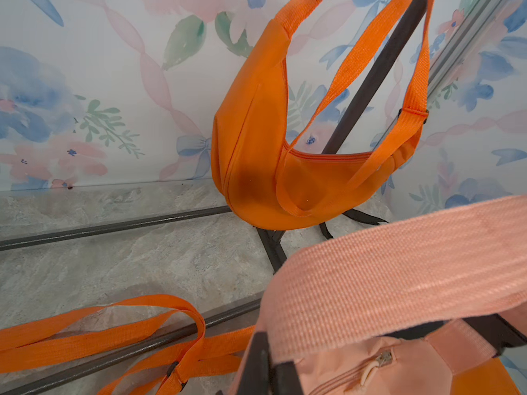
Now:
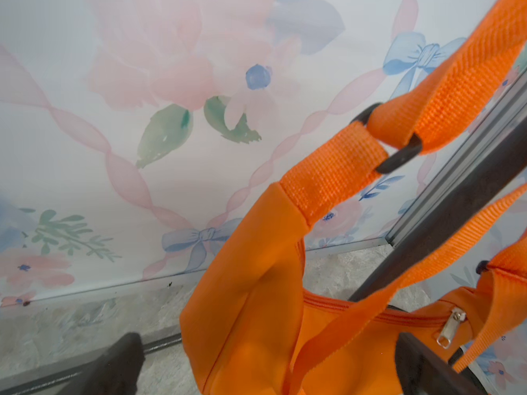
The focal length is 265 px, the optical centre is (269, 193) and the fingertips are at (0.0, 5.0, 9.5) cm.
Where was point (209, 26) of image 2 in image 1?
out of view
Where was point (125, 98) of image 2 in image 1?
[159, 5]
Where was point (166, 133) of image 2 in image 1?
[186, 40]
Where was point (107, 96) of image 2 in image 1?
[146, 2]
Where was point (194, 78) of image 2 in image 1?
out of view
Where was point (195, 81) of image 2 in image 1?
out of view
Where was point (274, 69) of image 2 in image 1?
out of view
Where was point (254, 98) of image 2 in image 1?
[252, 16]
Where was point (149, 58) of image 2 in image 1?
out of view
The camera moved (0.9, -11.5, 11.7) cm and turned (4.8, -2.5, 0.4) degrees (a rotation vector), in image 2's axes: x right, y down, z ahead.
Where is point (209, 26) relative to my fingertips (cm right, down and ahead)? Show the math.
In image 1: out of view, so can't triangulate
Estimated depth ≈ 24.6 cm
Right of the camera ≈ -5.6 cm
Down from the camera ≈ -14.6 cm
Offset = (right, down, depth) - fingertips = (-5.6, -14.6, 24.6) - (0.0, 5.0, 9.5) = (-5.6, -19.6, 15.1) cm
Is that point where the fingertips would close? no
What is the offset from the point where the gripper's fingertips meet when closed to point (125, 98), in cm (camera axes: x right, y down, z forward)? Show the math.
In image 1: (159, 5)
Lens distortion: small, but non-square pixels can throw off triangulation
Estimated depth ≈ 26.1 cm
Right of the camera ≈ -14.2 cm
Down from the camera ≈ -8.8 cm
Offset = (right, down, depth) - fingertips = (-14.2, -8.8, 26.1) - (0.0, 5.0, 9.5) = (-14.2, -13.8, 16.6) cm
Is that point where the fingertips would close? no
